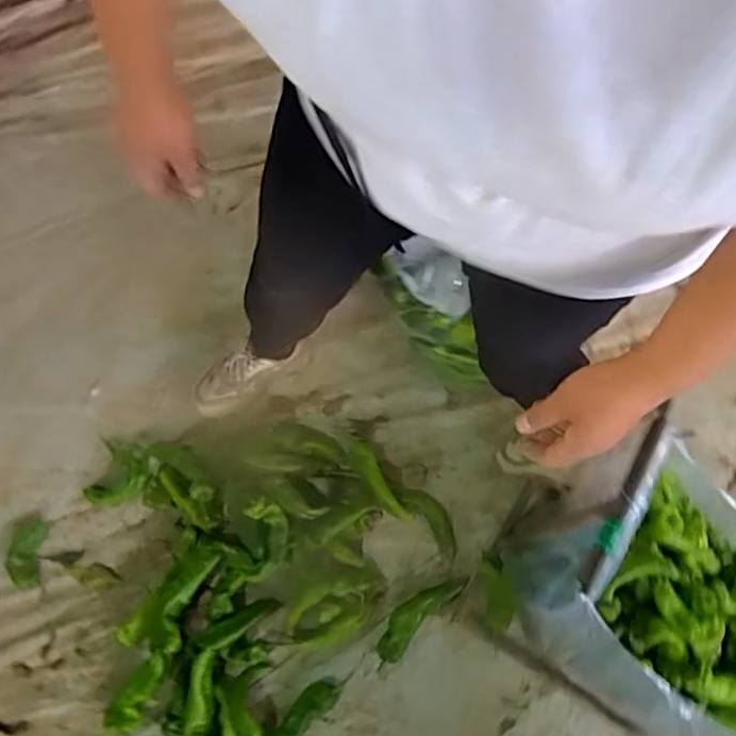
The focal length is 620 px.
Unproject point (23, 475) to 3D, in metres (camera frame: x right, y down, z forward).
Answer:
(-0.650, 0.212, 1.243)

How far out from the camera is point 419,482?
1207 millimetres

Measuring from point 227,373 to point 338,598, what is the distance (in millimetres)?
472

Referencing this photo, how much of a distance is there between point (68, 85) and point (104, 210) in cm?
29.8

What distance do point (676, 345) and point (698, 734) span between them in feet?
1.987

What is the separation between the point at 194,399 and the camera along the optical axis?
1.273 meters

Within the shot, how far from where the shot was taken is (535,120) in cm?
23.6

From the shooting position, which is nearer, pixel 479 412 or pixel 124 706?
pixel 124 706

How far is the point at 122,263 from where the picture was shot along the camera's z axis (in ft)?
4.686

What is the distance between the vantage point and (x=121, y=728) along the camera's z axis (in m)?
1.064

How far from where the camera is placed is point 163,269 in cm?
140.3

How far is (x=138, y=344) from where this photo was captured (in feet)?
4.373

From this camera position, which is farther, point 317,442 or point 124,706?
point 317,442

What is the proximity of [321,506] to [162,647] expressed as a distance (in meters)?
0.349

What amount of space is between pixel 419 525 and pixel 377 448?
17.8 centimetres

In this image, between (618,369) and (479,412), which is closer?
(618,369)

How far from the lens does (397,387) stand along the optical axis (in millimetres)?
1295

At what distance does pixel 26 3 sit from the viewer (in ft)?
4.977

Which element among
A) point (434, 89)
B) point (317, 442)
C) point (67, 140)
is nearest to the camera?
point (434, 89)

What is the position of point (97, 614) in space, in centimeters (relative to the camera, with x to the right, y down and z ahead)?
(-49.1, 45.6, 116.6)

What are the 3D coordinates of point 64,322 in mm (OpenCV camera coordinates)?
(-637, -90, 1395)

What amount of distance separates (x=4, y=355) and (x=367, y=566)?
876 millimetres

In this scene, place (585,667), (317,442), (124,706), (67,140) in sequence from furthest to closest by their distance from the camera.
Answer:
(67,140), (317,442), (124,706), (585,667)
